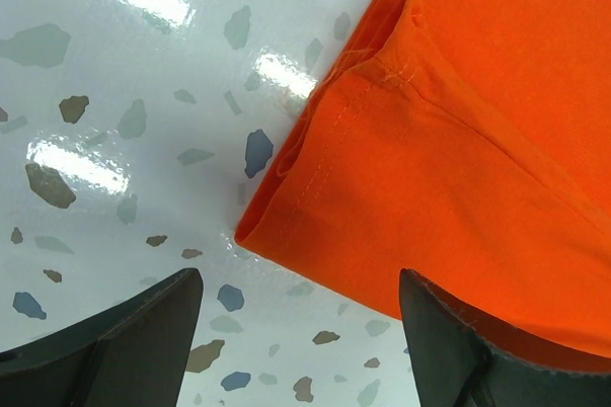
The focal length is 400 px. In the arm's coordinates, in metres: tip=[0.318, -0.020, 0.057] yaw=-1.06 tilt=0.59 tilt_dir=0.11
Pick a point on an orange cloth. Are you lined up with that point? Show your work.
Orange cloth: pixel (461, 152)
Spot straight below the gripper: (279, 239)
Offset right in the picture ≈ 0.097 m
Offset up in the picture ≈ 0.038 m
Picture right, in the arm's axes = (cos(yaw), sin(yaw)) = (cos(-1.06), sin(-1.06)) = (0.489, -0.872)
Picture up, in the arm's axes = (-sin(yaw), cos(yaw)) = (0.872, 0.489)
Move = offset right · picture right + offset up · picture up = 0.097 · (0.489, -0.872) + 0.038 · (0.872, 0.489) = (0.081, -0.066) m
Target = tip + move = (0.318, -0.020) + (0.081, -0.066) = (0.399, -0.086) m
Length of the move = √(0.081² + (-0.066)²) = 0.104 m
Lined up (within 0.02 m)? 0.104 ≥ 0.02, so no
